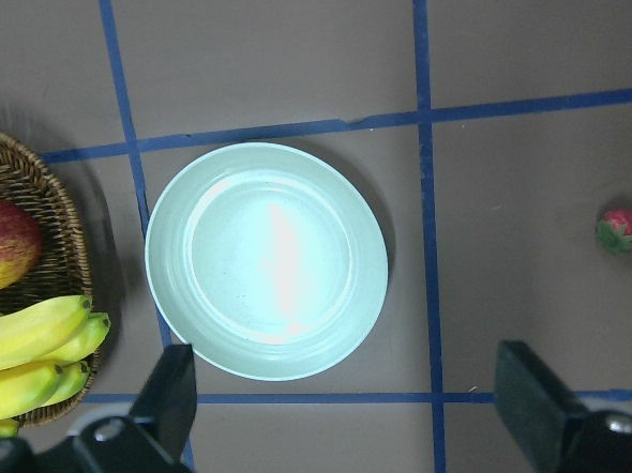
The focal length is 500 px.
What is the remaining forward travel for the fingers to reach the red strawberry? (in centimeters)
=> 20 cm
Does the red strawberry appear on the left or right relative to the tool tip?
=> right
